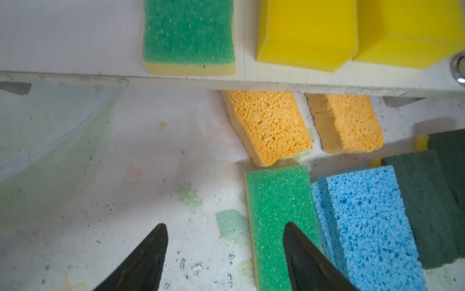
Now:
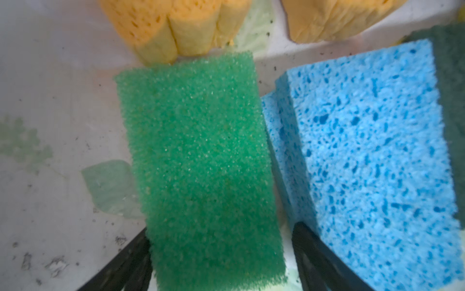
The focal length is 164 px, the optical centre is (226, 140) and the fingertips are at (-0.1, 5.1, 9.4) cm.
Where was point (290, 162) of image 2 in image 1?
[326, 220]
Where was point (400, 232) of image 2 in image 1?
[389, 265]
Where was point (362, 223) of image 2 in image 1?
[368, 258]
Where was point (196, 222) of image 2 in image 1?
[279, 250]
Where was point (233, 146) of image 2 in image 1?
[298, 211]
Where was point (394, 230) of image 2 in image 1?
[385, 264]
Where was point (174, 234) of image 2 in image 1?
[269, 256]
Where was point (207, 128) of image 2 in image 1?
[286, 200]
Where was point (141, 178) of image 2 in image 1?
[255, 223]
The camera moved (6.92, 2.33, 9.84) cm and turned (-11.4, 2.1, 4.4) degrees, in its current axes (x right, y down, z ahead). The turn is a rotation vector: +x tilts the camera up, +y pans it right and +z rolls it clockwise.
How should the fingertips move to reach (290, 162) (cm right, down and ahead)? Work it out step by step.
In image 1: (326, 220)
Lens distortion: small
With the camera's turn undone = (326, 220) rotated by (11.4, -2.1, -4.4) degrees = (316, 175)
Shift in x = 316 - 290 = 26 px
Pixels from centre = 316 - 226 = 90 px
Depth = (focal length * move right - pixels from centre * move ahead) / shift = (164 * 6.92 - 90 * 9.84) / 26 = (1134.88 - 885.6) / 26 = 249.28 / 26 = 9.6 cm
Right of the camera = (x - centre x) * depth / focal length = (290 - 226) * 9.6 / 164 = 3.7 cm
Down from the camera = (y - centre y) * depth / focal length = (162 - 140) * 9.6 / 164 = 1.3 cm
Offset = (right, down, depth) - fingertips = (3.7, 1.3, 9.6) - (-0.1, 5.1, 9.4) = (3.8, -3.8, 0.2) cm
Between the fingers? no
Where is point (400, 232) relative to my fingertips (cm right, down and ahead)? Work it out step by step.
In image 1: (389, 265)
Lens distortion: small
With the camera's turn undone = (389, 265) rotated by (11.4, -2.1, -4.4) degrees = (368, 206)
Shift in x = 368 - 400 = -32 px
Pixels from centre = 368 - 226 = 142 px
Depth = (focal length * move right - pixels from centre * move ahead) / shift = (164 * 6.92 - 142 * 9.84) / (-32) = (1134.88 - 1397.28) / (-32) = -262.4 / (-32) = 8.2 cm
Right of the camera ≈ 8.7 cm
Down from the camera ≈ 4.4 cm
Offset = (right, down, depth) - fingertips = (8.7, 4.4, 8.2) - (-0.1, 5.1, 9.4) = (8.8, -0.7, -1.2) cm
Between the fingers? no
